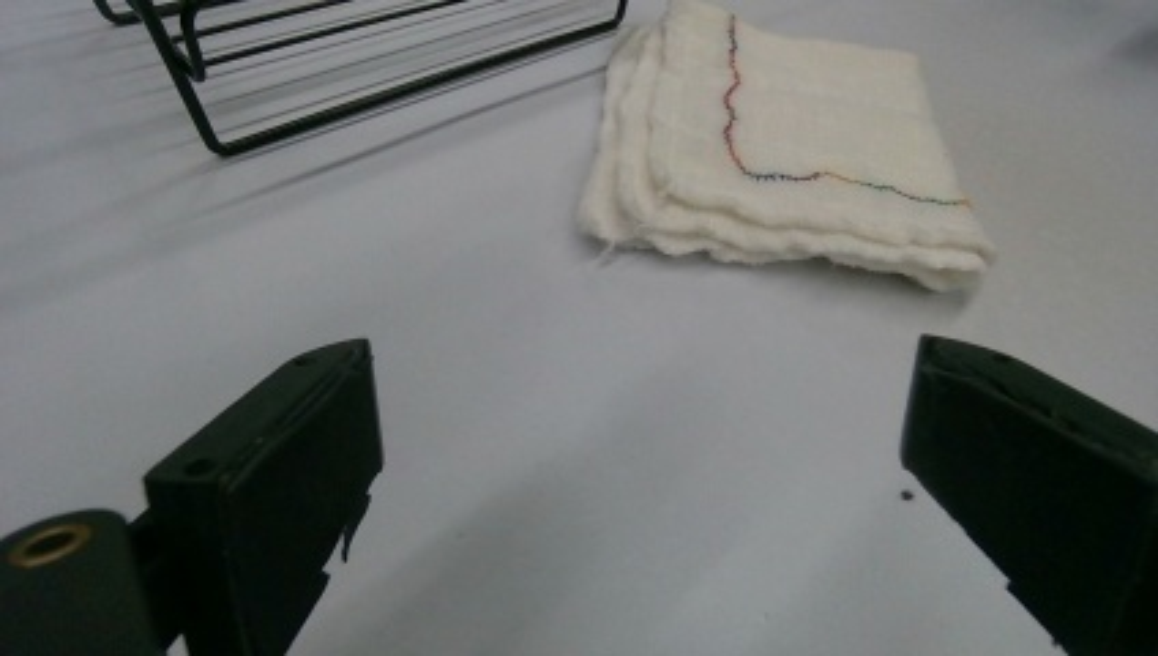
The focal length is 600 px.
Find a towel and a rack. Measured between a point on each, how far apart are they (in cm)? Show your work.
Towel: pixel (774, 157), depth ≈ 21.8 cm
Rack: pixel (290, 64), depth ≈ 24.6 cm
Difference in the image plane ≈ 19.8 cm
Depth difference = 24.6 - 21.8 = 2.8 cm
Straight-line distance = √(difference in the image plane² + depth difference²) = √(19.8² + 2.8²) = 20.0 cm
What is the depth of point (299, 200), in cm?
19.8
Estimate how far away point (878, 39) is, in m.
0.327
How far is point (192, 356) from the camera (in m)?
0.158
